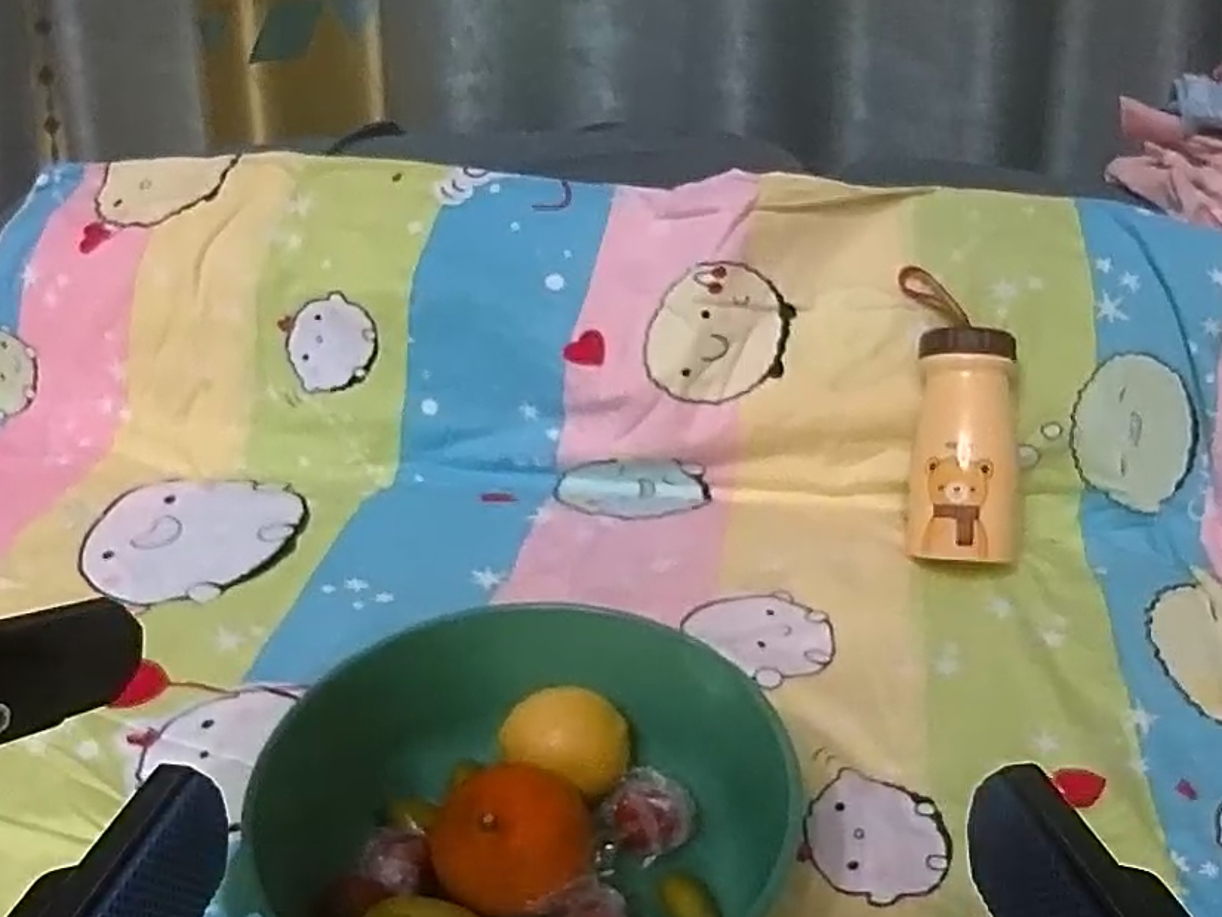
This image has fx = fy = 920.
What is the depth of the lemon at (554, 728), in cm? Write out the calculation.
Actual size ≈ 5.6 cm
Endpoints: (512, 709), (629, 762)
Size in pixels = √((629 - 512)² + (762 - 709)²) = 128 px
Distance = focal length · actual size / size in pixels = 920 · 5.6 / 128 = 40.2 cm
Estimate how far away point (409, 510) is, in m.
0.60
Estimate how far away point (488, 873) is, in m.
0.32
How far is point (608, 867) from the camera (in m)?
0.35
